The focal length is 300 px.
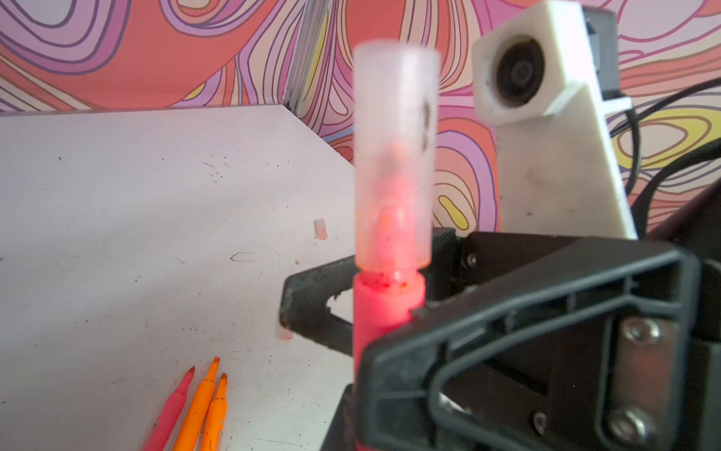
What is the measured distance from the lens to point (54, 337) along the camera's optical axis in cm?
28.2

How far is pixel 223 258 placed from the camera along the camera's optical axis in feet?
1.33

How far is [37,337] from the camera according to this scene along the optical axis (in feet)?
0.91

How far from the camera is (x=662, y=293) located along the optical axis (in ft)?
0.20

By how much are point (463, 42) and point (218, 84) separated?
51.4 cm

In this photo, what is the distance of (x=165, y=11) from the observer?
0.53m

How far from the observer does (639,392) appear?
64mm

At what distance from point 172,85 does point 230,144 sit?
6.06 inches

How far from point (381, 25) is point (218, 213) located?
503 millimetres

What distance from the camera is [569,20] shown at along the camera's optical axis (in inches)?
3.65

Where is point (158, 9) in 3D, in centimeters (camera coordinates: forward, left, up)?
(51.9, 32.6, 32.8)

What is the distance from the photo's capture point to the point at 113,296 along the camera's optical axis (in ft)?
1.06

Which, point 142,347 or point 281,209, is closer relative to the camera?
point 142,347

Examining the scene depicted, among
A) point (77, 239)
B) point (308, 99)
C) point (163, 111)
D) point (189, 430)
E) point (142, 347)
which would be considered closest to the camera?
point (189, 430)

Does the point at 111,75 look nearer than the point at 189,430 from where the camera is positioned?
No

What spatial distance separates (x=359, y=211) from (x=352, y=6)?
76.6 cm

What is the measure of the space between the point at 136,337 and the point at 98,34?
17.43 inches

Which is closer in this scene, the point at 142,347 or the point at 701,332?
the point at 701,332

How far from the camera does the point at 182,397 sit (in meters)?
0.27

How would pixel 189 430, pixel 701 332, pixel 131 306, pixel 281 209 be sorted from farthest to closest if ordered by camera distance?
pixel 281 209
pixel 131 306
pixel 189 430
pixel 701 332

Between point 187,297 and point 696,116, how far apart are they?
75.5 centimetres

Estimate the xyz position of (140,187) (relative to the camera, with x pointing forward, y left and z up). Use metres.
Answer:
(0.434, 0.301, 0.048)

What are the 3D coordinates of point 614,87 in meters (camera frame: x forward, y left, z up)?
(0.102, -0.092, 0.046)
